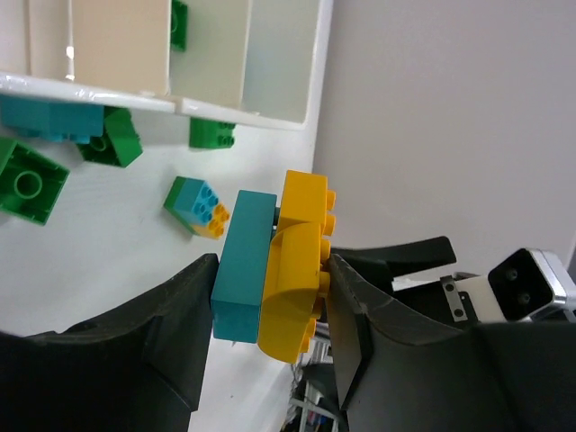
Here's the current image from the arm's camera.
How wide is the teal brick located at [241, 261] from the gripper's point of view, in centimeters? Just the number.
2

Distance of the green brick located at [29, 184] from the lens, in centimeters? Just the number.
17

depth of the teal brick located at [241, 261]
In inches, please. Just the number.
6

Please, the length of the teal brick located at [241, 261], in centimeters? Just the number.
7

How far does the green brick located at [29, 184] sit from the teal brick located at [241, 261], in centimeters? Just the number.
11

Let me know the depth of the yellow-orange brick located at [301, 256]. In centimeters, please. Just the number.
13

